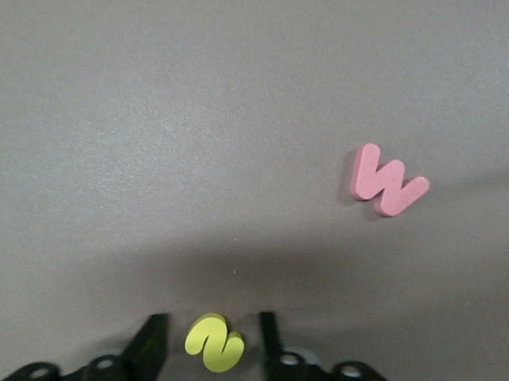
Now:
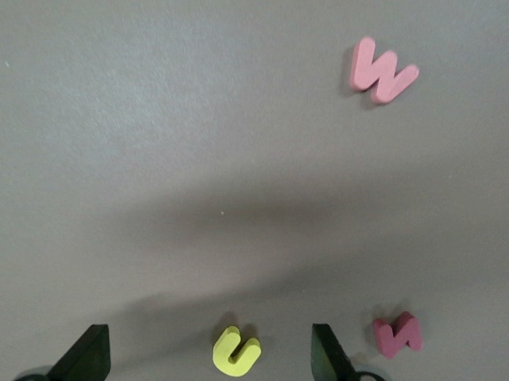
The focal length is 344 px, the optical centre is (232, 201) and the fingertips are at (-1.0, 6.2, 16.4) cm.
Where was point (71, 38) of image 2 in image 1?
[38, 120]
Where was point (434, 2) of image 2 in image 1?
[444, 111]
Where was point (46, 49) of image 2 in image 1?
[8, 130]
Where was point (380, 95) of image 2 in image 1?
[385, 207]
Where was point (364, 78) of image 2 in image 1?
[367, 186]
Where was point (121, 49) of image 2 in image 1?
[94, 135]
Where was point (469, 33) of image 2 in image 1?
[483, 146]
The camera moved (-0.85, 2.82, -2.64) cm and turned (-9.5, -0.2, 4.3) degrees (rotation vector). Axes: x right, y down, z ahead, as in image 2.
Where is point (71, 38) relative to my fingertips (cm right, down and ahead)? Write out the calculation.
Match in image 1: (38, 120)
Lens distortion: small
With the camera's turn undone = (38, 120) rotated by (9.5, 0.2, -4.3) degrees = (22, 73)
Parallax in x = 22 - 71 = -49 px
Pixels from centre = 22 - 232 = -210 px
Depth = (focal length * move right - pixels from centre * move ahead) / parallax = (344 * (-0.85) - (-210) * (-2.64)) / (-49) = (-292.4 - 554.4) / (-49) = -846.8 / (-49) = 17.3 cm
Right of the camera = (x - centre x) * depth / focal length = (71 - 232) * 17.3 / 344 = -8.1 cm
Down from the camera = (y - centre y) * depth / focal length = (38 - 201) * 17.3 / 344 = -8.2 cm
Offset = (right, down, depth) - fingertips = (-8.1, -8.2, 17.3) - (-1.0, 6.2, 16.4) = (-7.1, -14.4, 0.9) cm
Would the fingertips close on that exact spot? no
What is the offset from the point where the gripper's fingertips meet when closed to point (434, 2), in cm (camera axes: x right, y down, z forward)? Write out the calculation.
Match in image 1: (444, 111)
Lens distortion: small
With the camera's turn undone = (444, 111) rotated by (9.5, 0.2, -4.3) degrees = (449, 29)
Parallax in y = 29 - 2 = 27 px
Pixels from centre = 29 - 201 = -172 px
Depth = (focal length * move down - pixels from centre * move ahead) / parallax = (344 * 2.82 - (-172) * (-2.64)) / 27 = (970.08 - 454.08) / 27 = 516 / 27 = 19.1 cm
Right of the camera: about 11.3 cm
Down from the camera: about -11.2 cm
Offset = (right, down, depth) - fingertips = (11.3, -11.2, 19.1) - (-1.0, 6.2, 16.4) = (12.3, -17.4, 2.7) cm
Would the fingertips close on that exact spot? no
